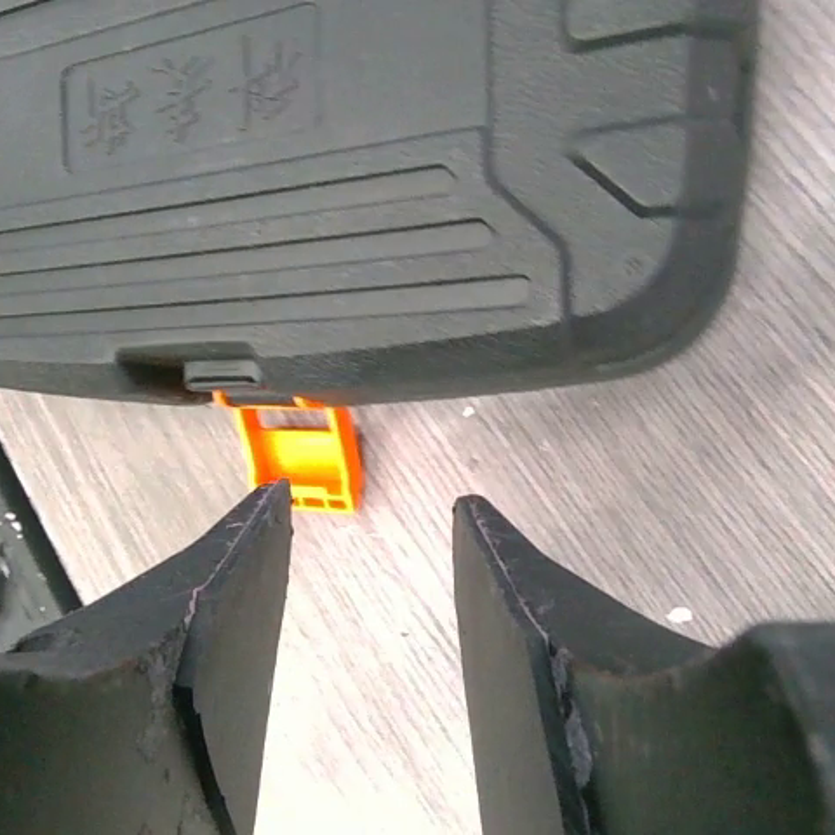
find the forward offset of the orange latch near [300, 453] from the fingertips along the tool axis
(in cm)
6.4 centimeters.
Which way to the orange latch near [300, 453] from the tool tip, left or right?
Left.
